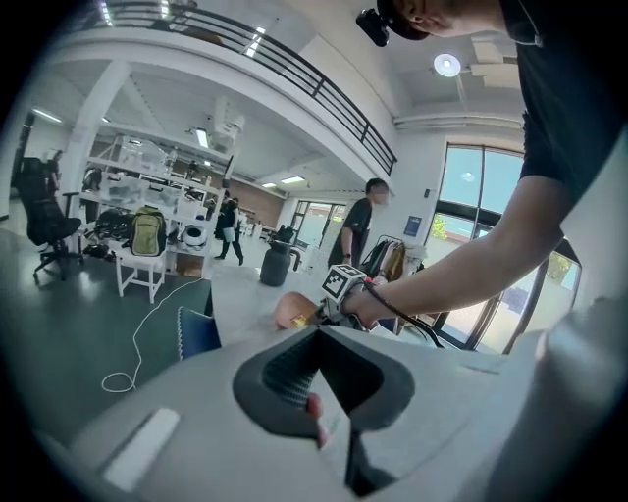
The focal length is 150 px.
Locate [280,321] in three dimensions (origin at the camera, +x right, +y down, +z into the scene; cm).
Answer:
(-10.5, 20.2, 41.2)

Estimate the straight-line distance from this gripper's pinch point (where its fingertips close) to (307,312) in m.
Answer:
0.45

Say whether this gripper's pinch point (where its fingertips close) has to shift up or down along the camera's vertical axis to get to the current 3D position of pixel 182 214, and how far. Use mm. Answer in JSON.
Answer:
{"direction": "up", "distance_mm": 502}

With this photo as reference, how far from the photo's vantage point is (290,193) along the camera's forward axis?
5.93 metres

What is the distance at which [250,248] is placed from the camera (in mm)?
4761

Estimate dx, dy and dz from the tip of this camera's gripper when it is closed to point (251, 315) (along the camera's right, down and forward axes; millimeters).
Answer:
(-222, 155, 344)

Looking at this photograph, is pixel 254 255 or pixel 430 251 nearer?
pixel 430 251

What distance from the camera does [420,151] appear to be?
279.1 cm

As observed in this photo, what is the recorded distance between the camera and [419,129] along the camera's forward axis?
2.77 m

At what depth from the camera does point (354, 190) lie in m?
4.11

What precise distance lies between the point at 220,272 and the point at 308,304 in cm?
44.9

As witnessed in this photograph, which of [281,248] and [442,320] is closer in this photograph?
[281,248]

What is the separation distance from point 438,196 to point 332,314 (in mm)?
3759

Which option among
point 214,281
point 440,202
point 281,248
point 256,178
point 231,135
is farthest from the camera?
point 256,178

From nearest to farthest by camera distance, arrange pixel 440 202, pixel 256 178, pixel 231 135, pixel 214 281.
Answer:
pixel 214 281, pixel 231 135, pixel 440 202, pixel 256 178

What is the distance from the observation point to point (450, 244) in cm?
239.9

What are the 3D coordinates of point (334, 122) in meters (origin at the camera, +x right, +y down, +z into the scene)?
(0.272, -1.931, 1.750)

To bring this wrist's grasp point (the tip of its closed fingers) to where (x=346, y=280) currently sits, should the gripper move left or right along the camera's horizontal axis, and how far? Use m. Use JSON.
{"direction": "right", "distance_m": 0.058}

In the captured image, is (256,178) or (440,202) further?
(256,178)

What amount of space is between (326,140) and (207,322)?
247.2cm

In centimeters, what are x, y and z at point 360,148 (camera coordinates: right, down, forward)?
(77.8, -181.5, 219.6)

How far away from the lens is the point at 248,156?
359.1 centimetres

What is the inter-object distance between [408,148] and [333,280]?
4.56m

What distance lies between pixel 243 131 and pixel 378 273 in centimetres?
399.7

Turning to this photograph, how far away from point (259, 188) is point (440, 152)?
6035mm

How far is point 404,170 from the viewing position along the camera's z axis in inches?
122.15

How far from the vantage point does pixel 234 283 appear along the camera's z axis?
59.1 cm
